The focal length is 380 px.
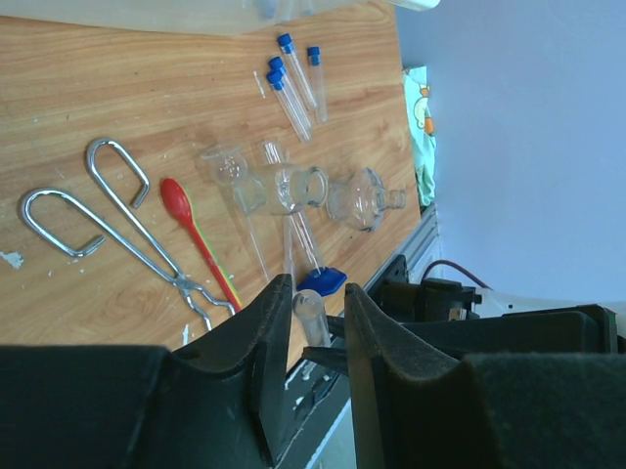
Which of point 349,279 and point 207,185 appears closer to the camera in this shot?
point 207,185

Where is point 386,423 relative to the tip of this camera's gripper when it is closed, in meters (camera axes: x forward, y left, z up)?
(-0.091, -0.011, -0.010)

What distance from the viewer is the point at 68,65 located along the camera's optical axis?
23.2 cm

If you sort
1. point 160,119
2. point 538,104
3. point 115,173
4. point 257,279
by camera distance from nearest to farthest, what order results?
1. point 115,173
2. point 160,119
3. point 257,279
4. point 538,104

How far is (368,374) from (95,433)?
2.10 inches

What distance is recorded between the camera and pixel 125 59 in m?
0.261

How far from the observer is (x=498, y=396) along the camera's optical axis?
0.032 meters

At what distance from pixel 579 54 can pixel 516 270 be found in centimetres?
41.7

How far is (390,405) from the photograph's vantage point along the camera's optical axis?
55 millimetres

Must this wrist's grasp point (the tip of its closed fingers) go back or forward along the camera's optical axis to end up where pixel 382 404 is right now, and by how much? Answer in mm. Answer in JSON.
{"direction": "back", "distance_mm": 90}

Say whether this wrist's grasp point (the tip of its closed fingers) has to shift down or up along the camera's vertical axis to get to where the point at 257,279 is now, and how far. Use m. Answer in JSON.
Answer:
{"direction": "down", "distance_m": 0.023}

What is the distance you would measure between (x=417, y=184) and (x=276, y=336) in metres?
0.743

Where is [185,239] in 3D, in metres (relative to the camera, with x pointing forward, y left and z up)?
(0.306, 0.107, -0.002)

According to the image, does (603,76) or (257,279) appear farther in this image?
(603,76)

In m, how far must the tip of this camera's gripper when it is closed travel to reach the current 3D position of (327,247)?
0.331

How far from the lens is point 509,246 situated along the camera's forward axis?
31.22 inches

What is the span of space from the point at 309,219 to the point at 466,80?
18.14 inches

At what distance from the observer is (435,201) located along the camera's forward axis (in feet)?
2.729

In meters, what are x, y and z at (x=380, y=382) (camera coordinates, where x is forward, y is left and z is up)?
(0.062, -0.010, -0.024)

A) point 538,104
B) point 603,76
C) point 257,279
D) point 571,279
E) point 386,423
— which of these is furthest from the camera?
point 571,279

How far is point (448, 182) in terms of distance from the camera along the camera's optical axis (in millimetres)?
799

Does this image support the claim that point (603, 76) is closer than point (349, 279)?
No

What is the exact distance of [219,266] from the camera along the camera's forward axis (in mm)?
332

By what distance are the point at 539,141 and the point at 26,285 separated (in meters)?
0.754

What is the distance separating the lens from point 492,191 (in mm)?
760

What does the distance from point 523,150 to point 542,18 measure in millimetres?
214

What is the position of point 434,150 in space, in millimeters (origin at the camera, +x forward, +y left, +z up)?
(782, -237, 179)
